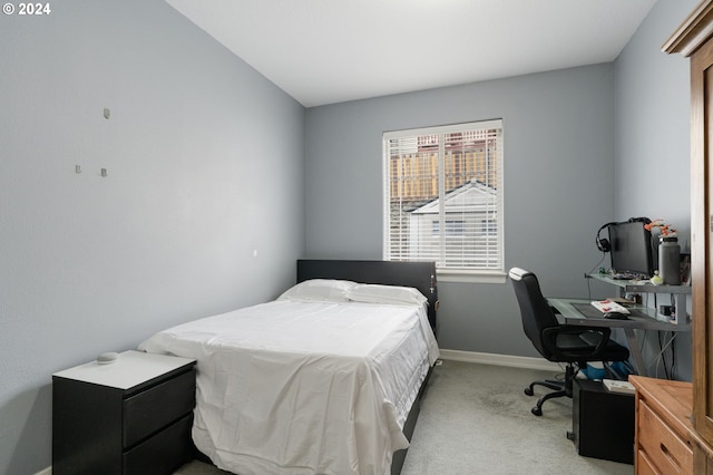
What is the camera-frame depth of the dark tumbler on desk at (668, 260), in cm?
194.0
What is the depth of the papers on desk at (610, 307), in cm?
223.0
